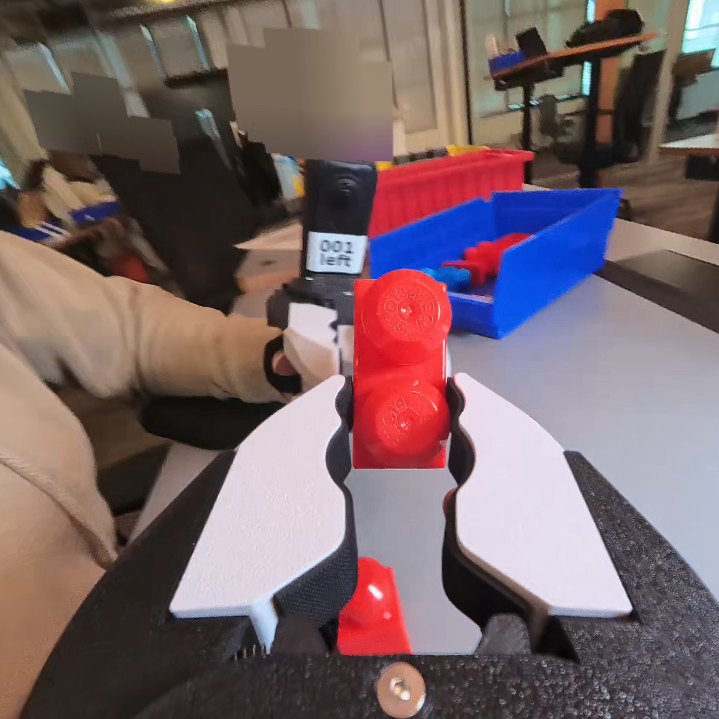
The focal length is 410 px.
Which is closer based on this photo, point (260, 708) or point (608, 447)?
point (260, 708)

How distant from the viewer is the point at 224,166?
4.980 ft

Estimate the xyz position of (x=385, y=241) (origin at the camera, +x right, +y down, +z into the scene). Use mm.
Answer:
(40, -157, 574)

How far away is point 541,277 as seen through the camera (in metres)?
0.48

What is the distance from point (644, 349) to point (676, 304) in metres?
0.12

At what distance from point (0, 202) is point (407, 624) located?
5.27 meters

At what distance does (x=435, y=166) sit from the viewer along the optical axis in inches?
42.27

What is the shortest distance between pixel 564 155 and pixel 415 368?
402.1 cm

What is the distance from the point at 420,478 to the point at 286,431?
22.1 cm

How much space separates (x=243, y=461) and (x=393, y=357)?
52 mm

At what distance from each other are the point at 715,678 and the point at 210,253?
1.41m

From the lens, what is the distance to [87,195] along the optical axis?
3.96 metres

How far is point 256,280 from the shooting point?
835mm

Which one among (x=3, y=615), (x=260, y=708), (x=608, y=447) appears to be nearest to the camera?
(x=260, y=708)

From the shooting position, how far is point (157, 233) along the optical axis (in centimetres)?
123.2

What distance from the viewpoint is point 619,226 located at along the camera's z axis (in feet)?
2.41

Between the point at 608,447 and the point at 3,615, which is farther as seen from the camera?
the point at 608,447

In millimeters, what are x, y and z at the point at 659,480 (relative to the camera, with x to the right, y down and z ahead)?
(202, 81, 244)

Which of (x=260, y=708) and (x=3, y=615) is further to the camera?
(x=3, y=615)

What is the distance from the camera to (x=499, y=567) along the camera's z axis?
0.204ft

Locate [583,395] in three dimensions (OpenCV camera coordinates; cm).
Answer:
(20.0, 3.2, 34.1)

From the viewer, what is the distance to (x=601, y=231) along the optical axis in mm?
533

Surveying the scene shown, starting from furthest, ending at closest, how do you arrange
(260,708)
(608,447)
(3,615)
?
1. (608,447)
2. (3,615)
3. (260,708)
